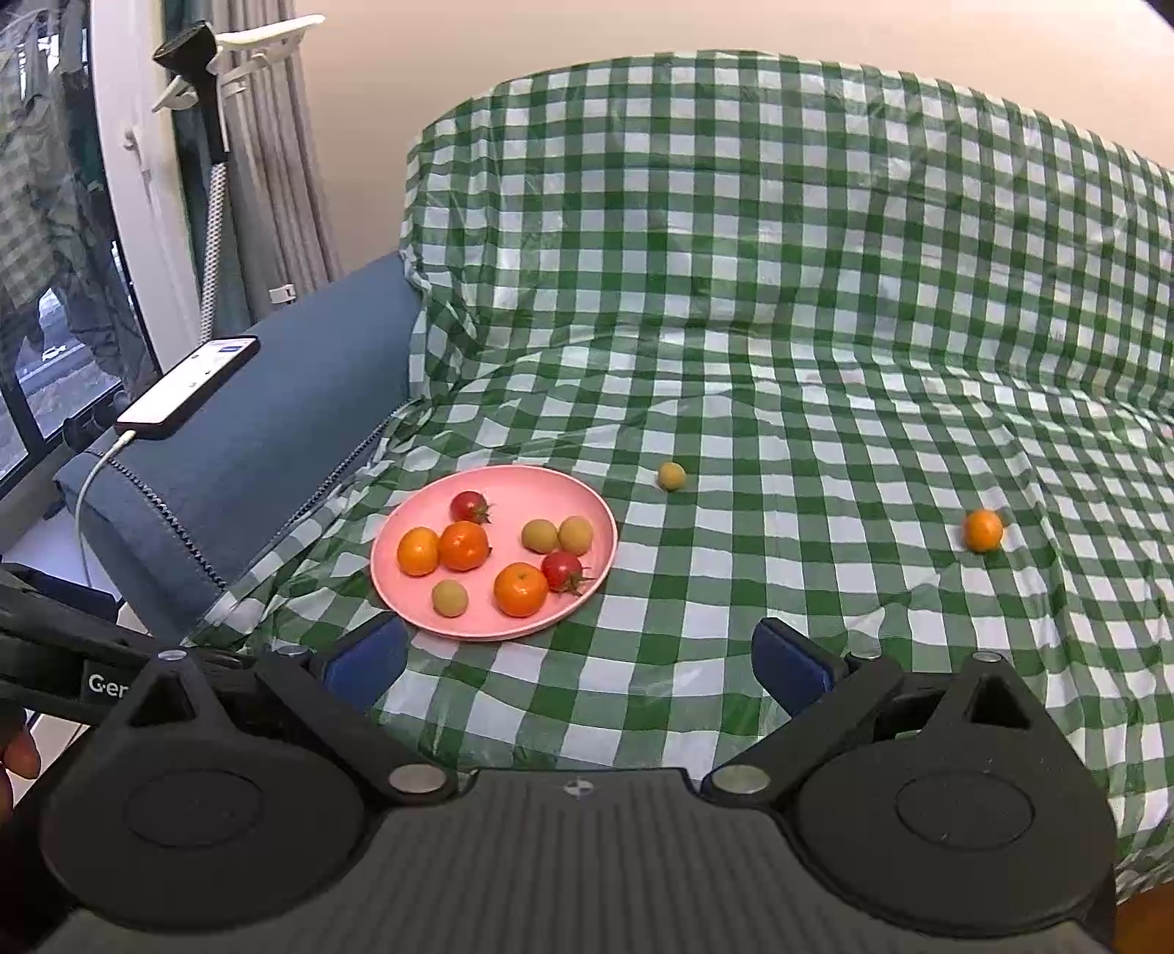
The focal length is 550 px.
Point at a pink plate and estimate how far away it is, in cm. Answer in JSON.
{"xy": [519, 492], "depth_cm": 50.9}
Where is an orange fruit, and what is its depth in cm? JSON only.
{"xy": [519, 588], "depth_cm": 39.0}
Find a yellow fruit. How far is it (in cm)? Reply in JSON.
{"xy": [577, 534], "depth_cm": 44.5}
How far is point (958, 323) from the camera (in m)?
0.641
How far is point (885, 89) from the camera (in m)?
0.530
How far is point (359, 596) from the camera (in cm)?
40.5
